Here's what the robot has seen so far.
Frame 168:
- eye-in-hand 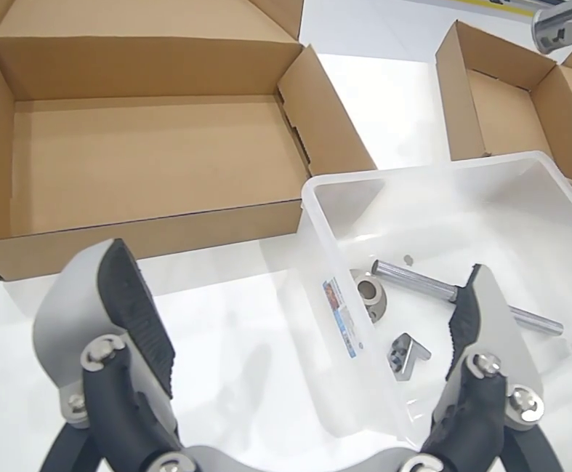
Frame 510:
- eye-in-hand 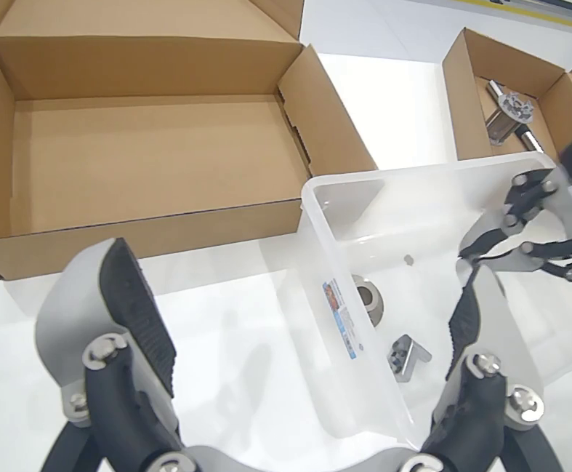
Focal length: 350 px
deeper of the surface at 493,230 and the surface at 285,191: The surface at 285,191.
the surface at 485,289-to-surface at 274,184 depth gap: 27.4 centimetres.
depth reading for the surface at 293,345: 29.6 centimetres.
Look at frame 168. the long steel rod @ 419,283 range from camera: 35.2 centimetres.
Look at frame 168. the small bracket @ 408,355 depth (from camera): 29.3 centimetres.
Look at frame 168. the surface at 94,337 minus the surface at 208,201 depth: -26.6 centimetres.
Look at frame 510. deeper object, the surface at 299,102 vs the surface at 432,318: The surface at 299,102.
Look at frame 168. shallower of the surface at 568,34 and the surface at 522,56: The surface at 568,34.
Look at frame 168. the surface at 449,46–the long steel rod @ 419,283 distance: 42.6 centimetres.
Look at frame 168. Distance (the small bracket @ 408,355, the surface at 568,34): 33.3 centimetres.
